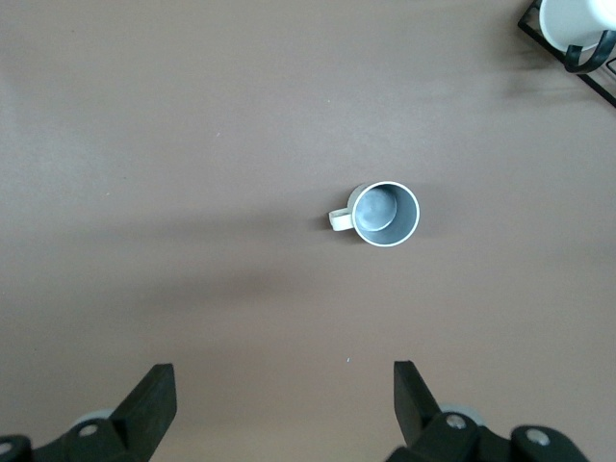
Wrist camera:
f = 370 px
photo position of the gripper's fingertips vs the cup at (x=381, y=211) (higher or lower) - lower
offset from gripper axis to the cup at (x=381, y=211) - right: 0.12 meters and up: 0.05 meters
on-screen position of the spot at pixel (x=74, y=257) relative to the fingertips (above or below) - above
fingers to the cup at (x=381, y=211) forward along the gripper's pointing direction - 0.39 meters
